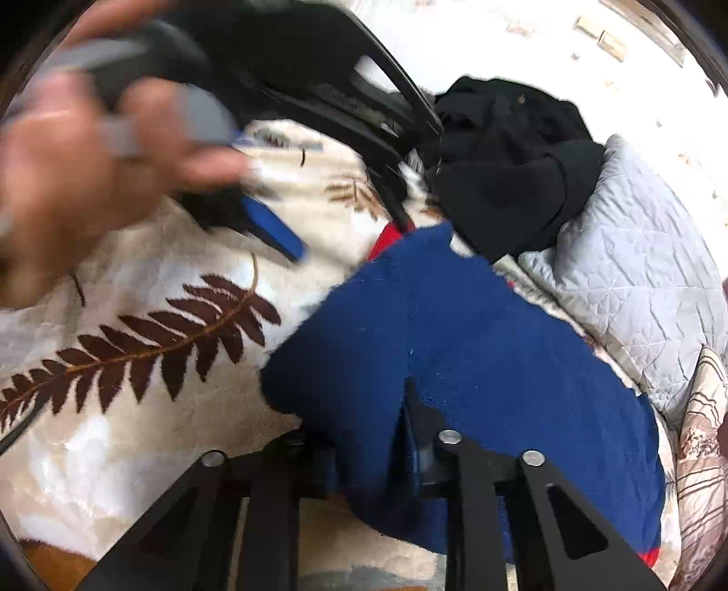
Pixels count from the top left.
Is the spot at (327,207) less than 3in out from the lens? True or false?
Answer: false
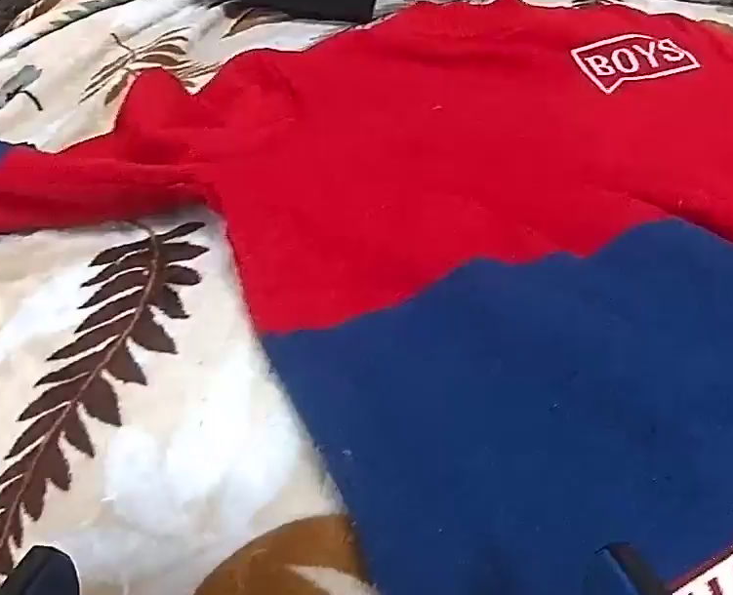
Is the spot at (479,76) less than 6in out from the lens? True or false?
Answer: false
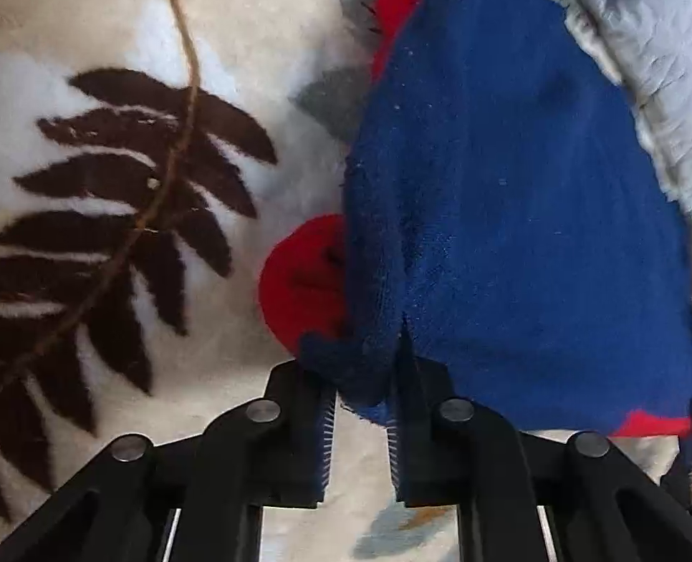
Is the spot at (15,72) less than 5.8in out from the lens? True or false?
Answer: true
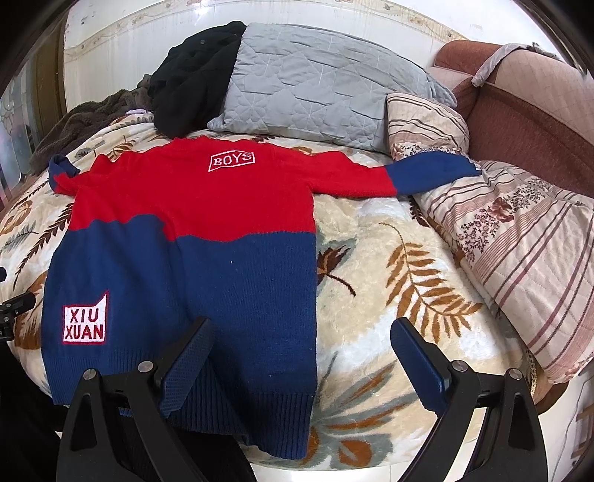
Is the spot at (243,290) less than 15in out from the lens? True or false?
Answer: true
